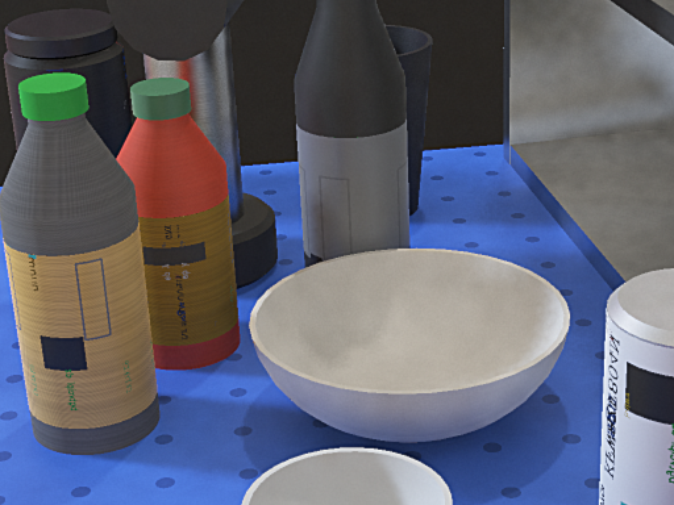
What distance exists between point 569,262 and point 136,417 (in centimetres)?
30.4

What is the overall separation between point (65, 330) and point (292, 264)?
9.51 inches

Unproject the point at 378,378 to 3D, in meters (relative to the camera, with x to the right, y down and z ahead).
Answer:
(0.022, 0.065, 0.759)

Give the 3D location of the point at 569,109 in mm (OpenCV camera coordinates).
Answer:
(164, -101, 1032)

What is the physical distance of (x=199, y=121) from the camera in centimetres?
84.0

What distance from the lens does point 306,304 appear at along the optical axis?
77.2 cm

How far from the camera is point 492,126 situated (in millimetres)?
1418

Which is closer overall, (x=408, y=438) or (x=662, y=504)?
(x=662, y=504)

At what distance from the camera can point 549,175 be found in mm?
978

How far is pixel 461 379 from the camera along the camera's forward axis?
0.754 metres

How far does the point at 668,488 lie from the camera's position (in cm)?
56.4

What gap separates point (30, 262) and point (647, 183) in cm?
44.9

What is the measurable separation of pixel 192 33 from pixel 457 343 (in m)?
0.223

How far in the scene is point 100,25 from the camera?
95.3 cm

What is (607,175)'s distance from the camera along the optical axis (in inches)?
38.31
